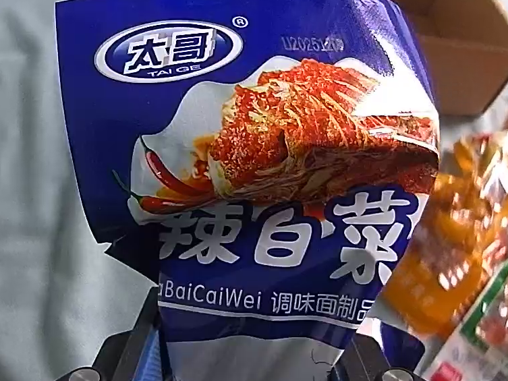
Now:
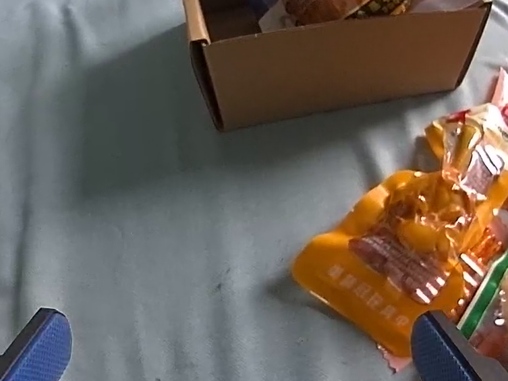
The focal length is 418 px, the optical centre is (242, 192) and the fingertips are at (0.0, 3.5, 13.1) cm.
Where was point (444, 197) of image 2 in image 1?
[474, 200]
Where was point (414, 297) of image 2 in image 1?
[439, 280]
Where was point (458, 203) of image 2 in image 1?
[483, 207]
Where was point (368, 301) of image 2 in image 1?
[402, 280]
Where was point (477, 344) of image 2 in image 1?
[485, 329]
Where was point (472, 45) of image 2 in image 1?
[503, 81]
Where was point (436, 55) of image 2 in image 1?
[468, 85]
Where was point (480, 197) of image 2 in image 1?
[496, 208]
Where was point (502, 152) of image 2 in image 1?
out of view
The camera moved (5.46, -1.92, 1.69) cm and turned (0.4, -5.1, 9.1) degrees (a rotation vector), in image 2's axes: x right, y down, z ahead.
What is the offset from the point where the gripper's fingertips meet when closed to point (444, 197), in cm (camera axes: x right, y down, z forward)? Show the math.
In image 1: (474, 200)
Lens distortion: too large to triangulate
Estimated depth ≈ 18.9 cm
Right of the camera ≈ 10.0 cm
Down from the camera ≈ 0.2 cm
From the fingertips = (right, down, depth) - fingertips = (10.0, 0.2, 18.9) - (0.0, 3.5, 13.1) = (10.0, -3.3, 5.8) cm
Between the fingers? no
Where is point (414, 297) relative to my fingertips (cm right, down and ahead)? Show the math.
In image 1: (439, 280)
Lens distortion: too large to triangulate
Estimated depth ≈ 18.5 cm
Right of the camera ≈ 8.3 cm
Down from the camera ≈ 5.1 cm
From the fingertips = (right, down, depth) - fingertips = (8.3, 5.1, 18.5) - (0.0, 3.5, 13.1) = (8.3, 1.6, 5.4) cm
Between the fingers? no
